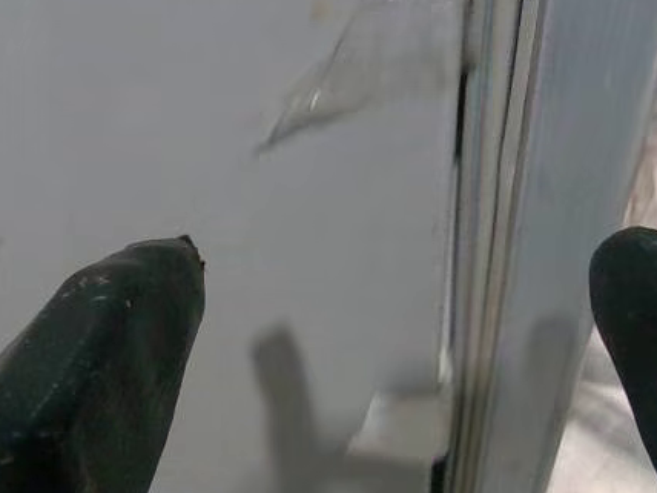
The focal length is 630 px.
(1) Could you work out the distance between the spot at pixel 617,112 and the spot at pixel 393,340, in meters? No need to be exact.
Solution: 0.09 m
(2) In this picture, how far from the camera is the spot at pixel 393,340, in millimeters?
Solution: 193 mm
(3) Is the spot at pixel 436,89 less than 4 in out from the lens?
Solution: no
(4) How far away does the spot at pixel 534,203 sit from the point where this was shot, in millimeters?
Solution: 158 mm
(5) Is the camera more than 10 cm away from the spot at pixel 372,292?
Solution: yes
